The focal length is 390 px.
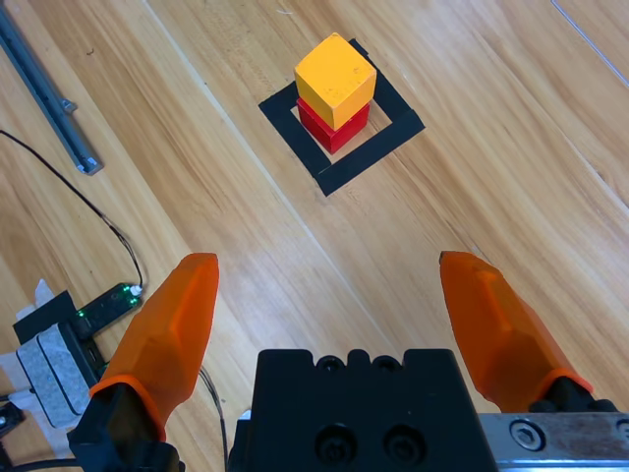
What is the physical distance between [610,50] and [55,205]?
494 millimetres

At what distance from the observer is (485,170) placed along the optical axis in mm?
316

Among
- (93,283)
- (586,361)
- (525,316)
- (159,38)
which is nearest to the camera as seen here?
(525,316)

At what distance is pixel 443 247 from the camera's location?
31.2cm

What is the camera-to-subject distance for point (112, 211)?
1.094ft

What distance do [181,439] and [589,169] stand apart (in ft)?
1.303

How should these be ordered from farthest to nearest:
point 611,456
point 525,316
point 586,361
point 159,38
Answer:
1. point 159,38
2. point 586,361
3. point 525,316
4. point 611,456

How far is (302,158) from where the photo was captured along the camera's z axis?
32.8 cm

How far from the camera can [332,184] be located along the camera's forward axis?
32.4 centimetres

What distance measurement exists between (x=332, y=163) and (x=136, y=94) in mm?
189

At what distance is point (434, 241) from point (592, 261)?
124 mm

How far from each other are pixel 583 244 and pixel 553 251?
0.078 feet

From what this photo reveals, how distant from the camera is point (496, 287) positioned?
0.364ft

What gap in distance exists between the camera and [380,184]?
32.1 cm

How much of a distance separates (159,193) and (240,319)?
5.09 inches

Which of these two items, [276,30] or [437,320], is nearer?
[437,320]

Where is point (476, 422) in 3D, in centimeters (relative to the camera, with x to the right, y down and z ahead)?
(2.9, 3.2, 6.8)

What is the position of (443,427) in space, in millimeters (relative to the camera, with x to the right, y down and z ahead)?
(23, 32, 67)

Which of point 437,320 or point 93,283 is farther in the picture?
point 93,283

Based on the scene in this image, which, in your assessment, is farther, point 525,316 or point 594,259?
point 594,259

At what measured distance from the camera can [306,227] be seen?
0.321 metres

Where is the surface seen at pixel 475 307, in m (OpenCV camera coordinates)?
(0.048, 0.019, 0.115)

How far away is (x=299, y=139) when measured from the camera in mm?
330
